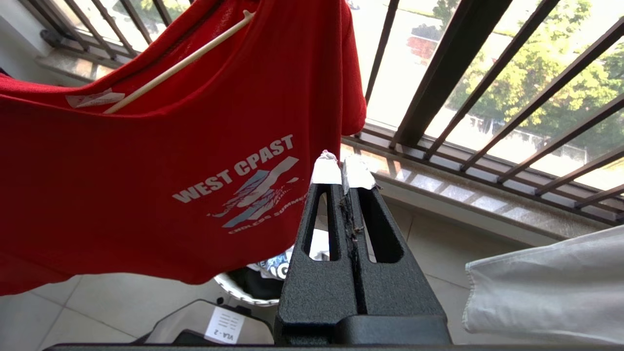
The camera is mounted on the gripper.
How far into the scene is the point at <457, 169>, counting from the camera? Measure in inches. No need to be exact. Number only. 41
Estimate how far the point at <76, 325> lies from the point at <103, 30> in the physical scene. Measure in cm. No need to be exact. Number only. 116
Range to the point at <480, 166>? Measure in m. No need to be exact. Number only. 1.04
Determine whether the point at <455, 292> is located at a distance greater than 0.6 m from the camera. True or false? True
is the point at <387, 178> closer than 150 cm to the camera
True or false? True
